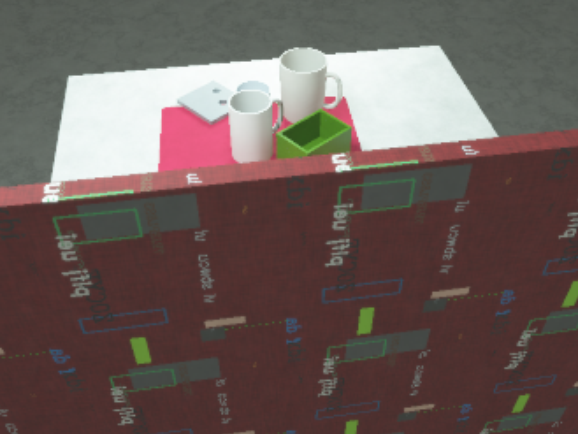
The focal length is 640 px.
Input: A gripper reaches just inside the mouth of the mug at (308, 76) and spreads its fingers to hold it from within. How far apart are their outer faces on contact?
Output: 86mm
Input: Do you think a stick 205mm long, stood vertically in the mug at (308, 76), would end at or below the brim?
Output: nope
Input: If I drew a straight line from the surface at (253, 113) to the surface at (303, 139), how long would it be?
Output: 136mm
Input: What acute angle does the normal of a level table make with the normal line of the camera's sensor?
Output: 46°
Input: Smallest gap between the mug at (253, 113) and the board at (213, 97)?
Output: 81mm
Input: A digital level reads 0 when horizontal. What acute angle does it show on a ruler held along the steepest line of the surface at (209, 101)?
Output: 2°
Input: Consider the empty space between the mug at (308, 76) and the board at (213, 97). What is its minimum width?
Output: 73mm
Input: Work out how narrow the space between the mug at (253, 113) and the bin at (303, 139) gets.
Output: 13mm
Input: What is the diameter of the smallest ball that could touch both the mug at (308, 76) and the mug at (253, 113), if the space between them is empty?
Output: 40mm
